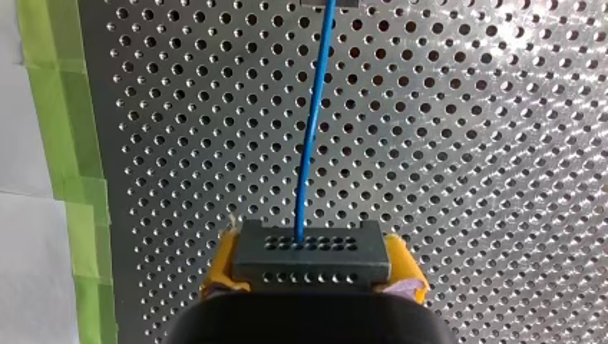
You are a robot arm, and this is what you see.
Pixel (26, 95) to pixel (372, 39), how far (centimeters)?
28.8 cm
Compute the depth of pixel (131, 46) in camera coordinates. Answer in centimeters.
Somewhere near 34.2 cm.
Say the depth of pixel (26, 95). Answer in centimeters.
Looks like 36.2 cm.
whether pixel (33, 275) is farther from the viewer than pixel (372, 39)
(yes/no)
Yes.
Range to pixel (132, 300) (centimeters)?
43.8 cm or so.
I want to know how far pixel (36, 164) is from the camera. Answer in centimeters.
It's roughly 38.6 cm from the lens.
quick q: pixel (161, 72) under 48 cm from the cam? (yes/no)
Yes.
